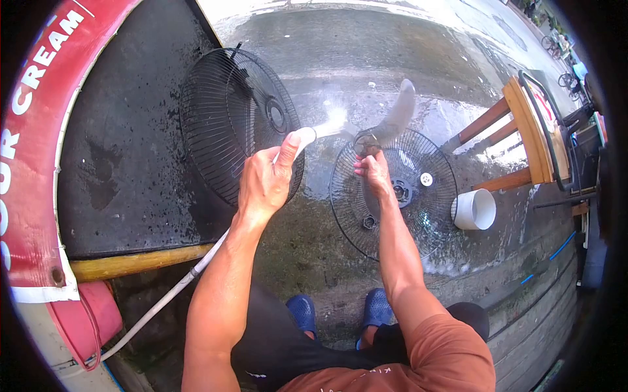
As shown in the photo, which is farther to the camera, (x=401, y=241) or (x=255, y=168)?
(x=401, y=241)

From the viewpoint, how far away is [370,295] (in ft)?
2.073

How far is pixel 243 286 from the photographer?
252 millimetres

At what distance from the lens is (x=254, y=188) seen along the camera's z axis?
0.276 m

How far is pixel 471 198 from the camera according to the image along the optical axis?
520 millimetres

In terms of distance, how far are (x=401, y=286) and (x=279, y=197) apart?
12.02 inches

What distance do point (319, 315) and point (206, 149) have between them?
656 millimetres

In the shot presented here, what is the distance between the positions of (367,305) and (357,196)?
0.402 m

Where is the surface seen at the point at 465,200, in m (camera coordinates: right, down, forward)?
(0.575, 0.023, 0.553)

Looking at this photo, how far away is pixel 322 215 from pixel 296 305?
33.5 centimetres

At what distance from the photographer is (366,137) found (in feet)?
1.740

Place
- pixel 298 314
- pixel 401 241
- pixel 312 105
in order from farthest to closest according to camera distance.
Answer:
pixel 312 105
pixel 298 314
pixel 401 241

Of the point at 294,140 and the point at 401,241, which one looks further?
the point at 401,241

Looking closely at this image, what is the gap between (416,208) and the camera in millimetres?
679

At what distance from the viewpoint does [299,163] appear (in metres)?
0.717

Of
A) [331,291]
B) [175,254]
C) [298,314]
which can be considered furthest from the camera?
[331,291]

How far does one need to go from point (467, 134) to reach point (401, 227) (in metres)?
0.737

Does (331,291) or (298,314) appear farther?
(331,291)

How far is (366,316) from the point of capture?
585 millimetres

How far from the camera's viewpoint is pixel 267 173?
0.272m

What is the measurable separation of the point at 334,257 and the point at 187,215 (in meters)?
0.516

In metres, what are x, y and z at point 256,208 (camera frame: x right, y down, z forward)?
(-0.067, 0.021, 0.271)

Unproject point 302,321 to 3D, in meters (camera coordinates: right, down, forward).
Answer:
(-0.010, 0.429, 0.575)
